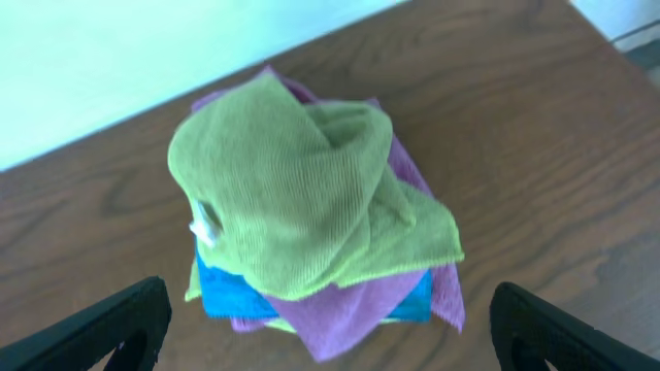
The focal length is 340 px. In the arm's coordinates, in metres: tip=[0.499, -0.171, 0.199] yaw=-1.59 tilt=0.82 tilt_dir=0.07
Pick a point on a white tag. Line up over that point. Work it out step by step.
White tag: at (203, 222)
Spot straight below the gripper: (346, 314)
Offset right in the image ≈ -0.098 m
Offset up in the image ≈ 0.059 m
Image right, in the arm's axes = (cos(yaw), sin(yaw)) = (cos(-1.59), sin(-1.59)) = (-0.019, -1.000)
Image up, in the arm's axes = (-sin(yaw), cos(yaw)) = (1.000, -0.019)
Move = offset right × image right + offset up × image up = -0.098 × (-0.019, -1.000) + 0.059 × (1.000, -0.019) = (0.061, 0.097) m
Goal = tip + move = (0.499, -0.171) + (0.061, 0.097) = (0.560, -0.074) m
Distance to move = √(0.061² + 0.097²) = 0.115 m
Lined up before the move (within 0.02 m)? 0.115 ≥ 0.02, so no
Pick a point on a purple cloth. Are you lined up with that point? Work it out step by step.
Purple cloth: at (345, 309)
Spot straight below the gripper: (346, 314)
Offset right in the image ≈ 0.000 m
Offset up in the image ≈ 0.003 m
Image right, in the arm's axes = (cos(yaw), sin(yaw)) = (cos(-1.59), sin(-1.59)) = (-0.019, -1.000)
Image up, in the arm's axes = (-sin(yaw), cos(yaw)) = (1.000, -0.019)
Move = offset right × image right + offset up × image up = 0.000 × (-0.019, -1.000) + 0.003 × (1.000, -0.019) = (0.003, 0.000) m
Goal = tip + move = (0.499, -0.171) + (0.003, 0.000) = (0.502, -0.171) m
Distance to move = √(0.003² + 0.000²) = 0.003 m
Lined up (within 0.02 m)? 0.003 < 0.02, so yes
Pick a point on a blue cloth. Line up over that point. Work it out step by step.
Blue cloth: at (229, 294)
Spot straight below the gripper: (346, 314)
Offset right in the image ≈ -0.093 m
Offset up in the image ≈ 0.014 m
Image right, in the arm's axes = (cos(yaw), sin(yaw)) = (cos(-1.59), sin(-1.59)) = (-0.019, -1.000)
Image up, in the arm's axes = (-sin(yaw), cos(yaw)) = (1.000, -0.019)
Move = offset right × image right + offset up × image up = -0.093 × (-0.019, -1.000) + 0.014 × (1.000, -0.019) = (0.016, 0.093) m
Goal = tip + move = (0.499, -0.171) + (0.016, 0.093) = (0.515, -0.078) m
Distance to move = √(0.016² + 0.093²) = 0.094 m
Lined up before the move (within 0.02 m)? 0.094 ≥ 0.02, so no
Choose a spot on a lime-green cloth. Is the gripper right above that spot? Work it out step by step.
Lime-green cloth: at (299, 186)
Spot straight below the gripper: (346, 314)
Offset right in the image ≈ -0.023 m
Offset up in the image ≈ 0.068 m
Image right, in the arm's axes = (cos(yaw), sin(yaw)) = (cos(-1.59), sin(-1.59)) = (-0.019, -1.000)
Image up, in the arm's axes = (-sin(yaw), cos(yaw)) = (1.000, -0.019)
Move = offset right × image right + offset up × image up = -0.023 × (-0.019, -1.000) + 0.068 × (1.000, -0.019) = (0.068, 0.022) m
Goal = tip + move = (0.499, -0.171) + (0.068, 0.022) = (0.567, -0.149) m
Distance to move = √(0.068² + 0.022²) = 0.071 m
Lined up (within 0.02 m)? 0.071 ≥ 0.02, so no
